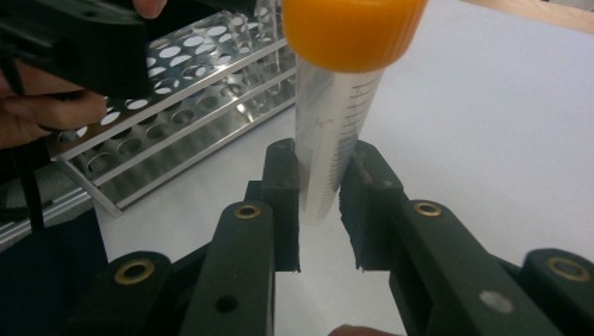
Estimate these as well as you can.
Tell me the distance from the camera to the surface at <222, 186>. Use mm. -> 251 mm
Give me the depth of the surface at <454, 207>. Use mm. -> 210 mm
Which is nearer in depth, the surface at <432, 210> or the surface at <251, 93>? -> The surface at <432, 210>
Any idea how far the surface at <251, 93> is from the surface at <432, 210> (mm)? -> 214 mm
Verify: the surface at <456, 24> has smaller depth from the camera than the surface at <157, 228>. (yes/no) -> No
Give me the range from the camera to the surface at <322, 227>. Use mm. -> 214 mm
